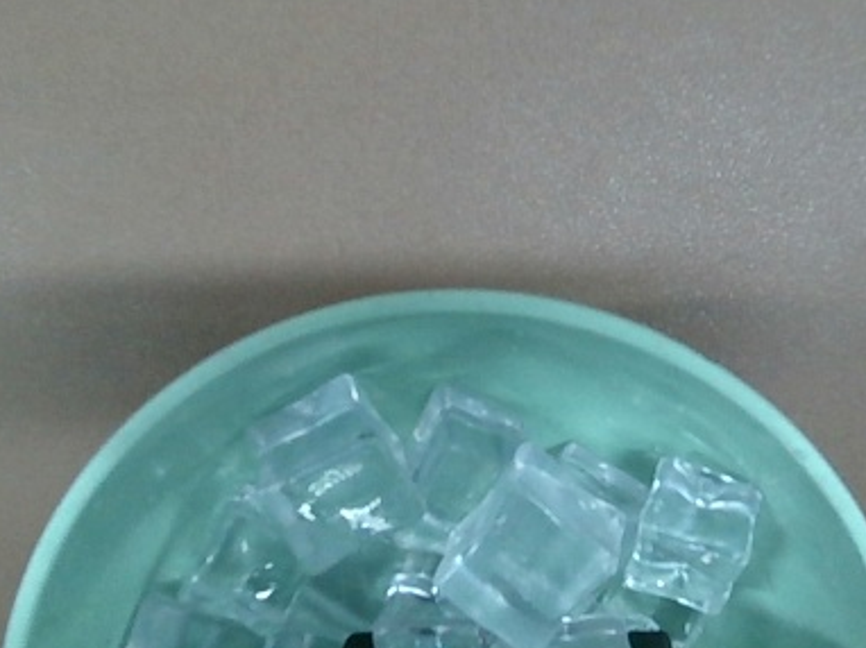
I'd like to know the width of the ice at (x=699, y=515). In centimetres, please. 2.1 cm
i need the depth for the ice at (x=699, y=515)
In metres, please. 0.156 m
